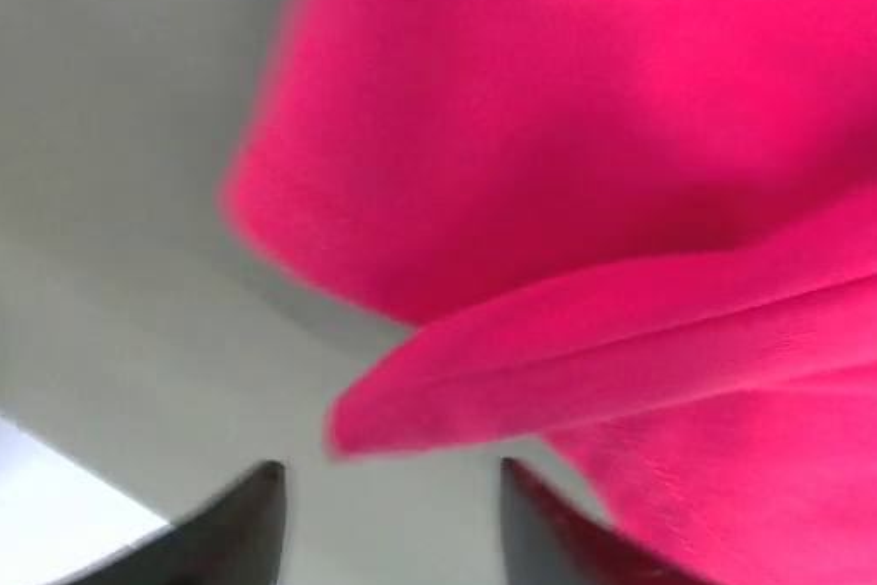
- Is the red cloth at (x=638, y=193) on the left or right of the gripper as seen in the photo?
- Right.
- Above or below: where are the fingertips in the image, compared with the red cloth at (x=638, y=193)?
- Below.
